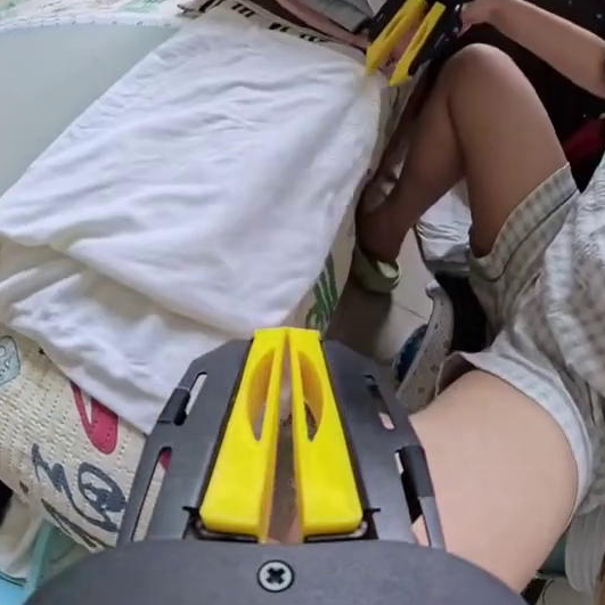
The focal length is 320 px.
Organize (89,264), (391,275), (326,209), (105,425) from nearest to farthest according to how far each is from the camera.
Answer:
(105,425) < (89,264) < (326,209) < (391,275)

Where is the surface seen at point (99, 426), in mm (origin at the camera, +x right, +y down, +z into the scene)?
(-151, 91, 196)

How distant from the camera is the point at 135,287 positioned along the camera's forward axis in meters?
0.23

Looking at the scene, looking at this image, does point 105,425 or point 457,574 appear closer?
point 457,574

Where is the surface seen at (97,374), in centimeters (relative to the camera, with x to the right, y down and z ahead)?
(-15.3, 5.2, 20.4)

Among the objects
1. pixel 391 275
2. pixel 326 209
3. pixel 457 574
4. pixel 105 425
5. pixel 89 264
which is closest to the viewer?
pixel 457 574

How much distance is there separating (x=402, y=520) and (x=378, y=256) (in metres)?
0.82

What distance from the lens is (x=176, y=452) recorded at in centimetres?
6.9

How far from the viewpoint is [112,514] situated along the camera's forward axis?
0.18 m

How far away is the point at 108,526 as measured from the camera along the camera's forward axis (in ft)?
0.59

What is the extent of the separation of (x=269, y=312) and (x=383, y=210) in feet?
2.01

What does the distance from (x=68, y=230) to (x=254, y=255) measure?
6.91 inches

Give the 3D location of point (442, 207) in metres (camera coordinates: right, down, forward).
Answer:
(0.449, -0.305, 0.952)

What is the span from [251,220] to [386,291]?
2.135ft

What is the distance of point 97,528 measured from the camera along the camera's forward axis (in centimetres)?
18.0

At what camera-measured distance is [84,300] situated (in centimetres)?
22.1

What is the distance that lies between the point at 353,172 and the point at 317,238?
0.340 feet

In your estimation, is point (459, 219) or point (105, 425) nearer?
point (105, 425)

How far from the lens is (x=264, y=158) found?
0.30 meters

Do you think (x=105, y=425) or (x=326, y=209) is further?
(x=326, y=209)

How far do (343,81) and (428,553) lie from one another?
47.6 centimetres

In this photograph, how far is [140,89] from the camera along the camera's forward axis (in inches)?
12.40

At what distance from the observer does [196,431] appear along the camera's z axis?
2.96 inches
